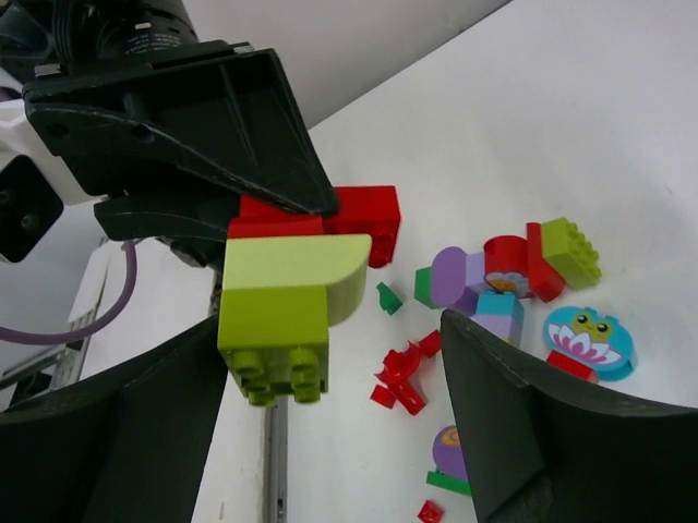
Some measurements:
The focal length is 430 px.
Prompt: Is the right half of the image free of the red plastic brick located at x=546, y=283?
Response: no

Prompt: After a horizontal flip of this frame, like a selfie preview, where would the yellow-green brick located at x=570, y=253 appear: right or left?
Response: left

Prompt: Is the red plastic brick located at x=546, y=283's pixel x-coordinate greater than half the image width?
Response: yes

